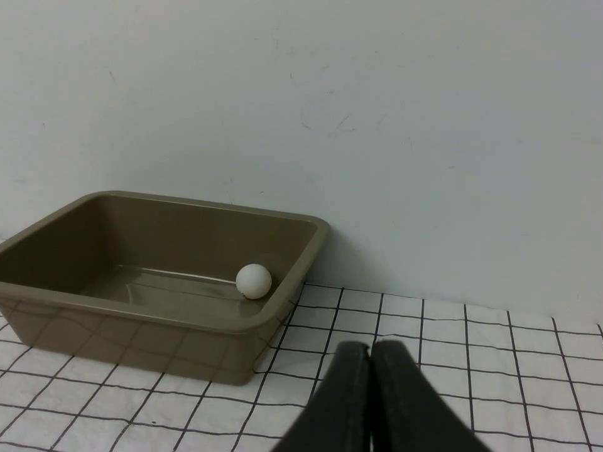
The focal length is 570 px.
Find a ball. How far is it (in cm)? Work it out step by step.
Position in the image: (254, 280)
Edge pixels: (241, 293), (266, 269)
Span in the image = sqrt((266 - 241)^2 + (293 - 269)^2) = 35 px
Actual span: about 3.9 cm
Distance = focal length * actual span / span in the image = 570 * 3.9 / 35 = 63.5 cm
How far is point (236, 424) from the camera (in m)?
0.489
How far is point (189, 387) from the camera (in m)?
0.531
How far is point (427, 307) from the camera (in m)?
0.666
